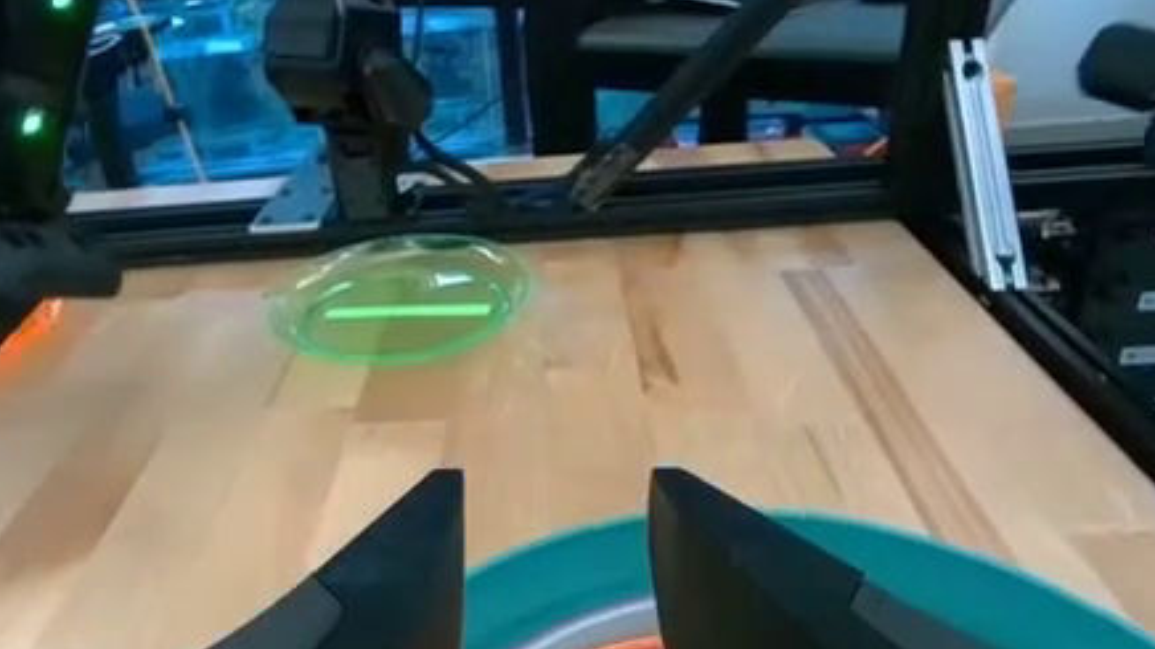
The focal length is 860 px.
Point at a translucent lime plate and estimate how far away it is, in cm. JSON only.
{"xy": [403, 300], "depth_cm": 51.7}
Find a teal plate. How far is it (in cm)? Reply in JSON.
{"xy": [986, 597], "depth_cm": 24.8}
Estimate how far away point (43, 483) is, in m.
0.40
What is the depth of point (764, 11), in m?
0.53
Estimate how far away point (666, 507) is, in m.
0.10
